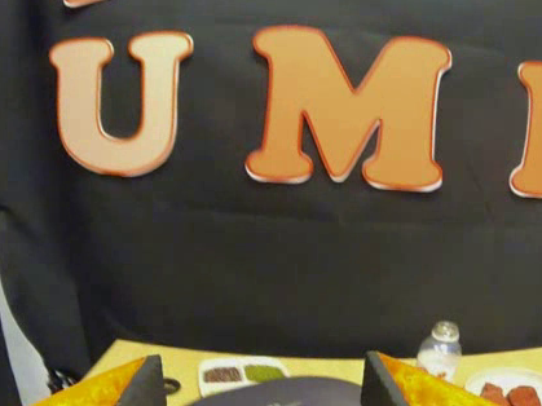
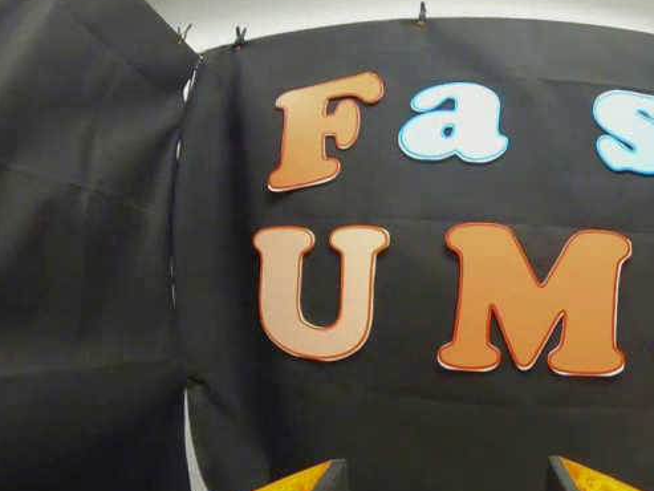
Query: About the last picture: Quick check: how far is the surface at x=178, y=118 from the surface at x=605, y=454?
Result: Somewhere around 143.6 centimeters.
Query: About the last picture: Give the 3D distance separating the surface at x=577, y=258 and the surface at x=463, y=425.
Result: Around 42.3 centimeters.
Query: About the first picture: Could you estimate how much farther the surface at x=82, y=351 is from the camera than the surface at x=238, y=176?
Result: 25.9 centimeters more distance.
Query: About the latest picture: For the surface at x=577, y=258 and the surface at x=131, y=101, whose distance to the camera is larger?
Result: The surface at x=131, y=101.
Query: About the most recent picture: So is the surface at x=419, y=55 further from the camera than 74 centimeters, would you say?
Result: Yes.
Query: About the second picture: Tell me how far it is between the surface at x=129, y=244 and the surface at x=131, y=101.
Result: About 41.8 centimeters.
